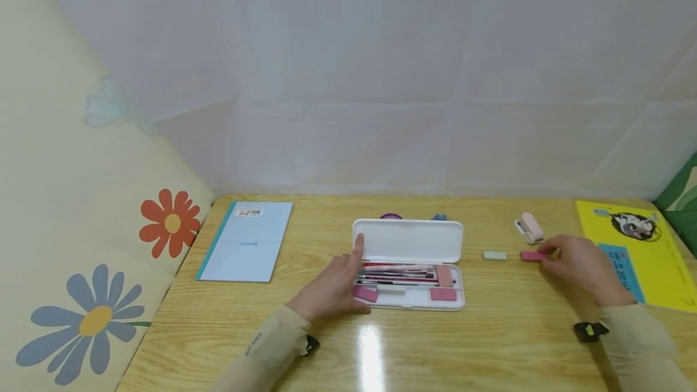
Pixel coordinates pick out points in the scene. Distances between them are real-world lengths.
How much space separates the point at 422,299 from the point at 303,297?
0.213 meters

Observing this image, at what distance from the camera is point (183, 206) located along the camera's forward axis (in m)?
0.621

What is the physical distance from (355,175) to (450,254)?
0.893 feet

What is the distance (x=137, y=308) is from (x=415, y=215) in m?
0.539

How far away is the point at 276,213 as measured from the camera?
26.48 inches

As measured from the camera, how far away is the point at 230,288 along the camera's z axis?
56.2 cm

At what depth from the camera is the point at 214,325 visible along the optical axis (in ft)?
1.694

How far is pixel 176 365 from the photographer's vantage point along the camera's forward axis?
0.484m

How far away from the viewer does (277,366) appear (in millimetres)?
399

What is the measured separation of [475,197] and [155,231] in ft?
2.156

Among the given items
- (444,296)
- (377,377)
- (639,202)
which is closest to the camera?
(377,377)

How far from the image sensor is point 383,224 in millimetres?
558

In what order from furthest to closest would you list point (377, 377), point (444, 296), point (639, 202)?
point (639, 202) → point (444, 296) → point (377, 377)

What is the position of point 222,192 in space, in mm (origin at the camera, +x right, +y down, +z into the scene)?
(-291, -9, 713)

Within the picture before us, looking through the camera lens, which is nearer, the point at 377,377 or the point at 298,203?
the point at 377,377

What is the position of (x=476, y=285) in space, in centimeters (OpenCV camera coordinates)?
(23.9, 18.3, 53.0)

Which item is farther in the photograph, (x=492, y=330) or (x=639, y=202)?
(x=639, y=202)

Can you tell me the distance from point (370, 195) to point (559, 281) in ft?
1.375

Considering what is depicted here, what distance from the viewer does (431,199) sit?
0.688 metres

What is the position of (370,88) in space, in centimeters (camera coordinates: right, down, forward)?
(3.8, -20.1, 50.2)

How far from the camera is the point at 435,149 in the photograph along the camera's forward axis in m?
0.585

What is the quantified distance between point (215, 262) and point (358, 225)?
0.963 feet

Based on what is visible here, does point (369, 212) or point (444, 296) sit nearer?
point (444, 296)
